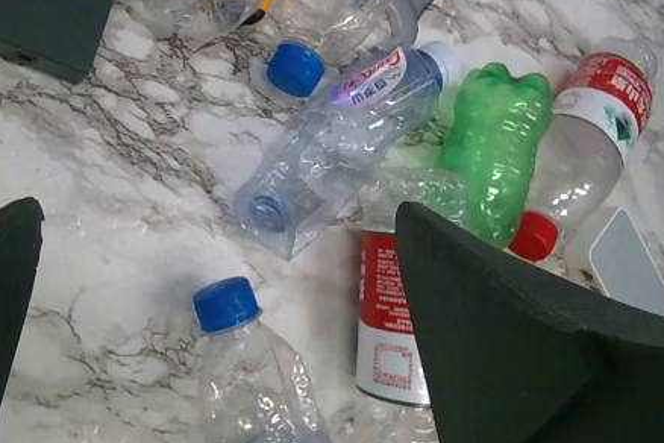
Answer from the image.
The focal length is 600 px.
the small white box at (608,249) offset left or right of the gripper	11.6 in to the right
remaining stroke from the jaw tips to the small white box	5.9 in
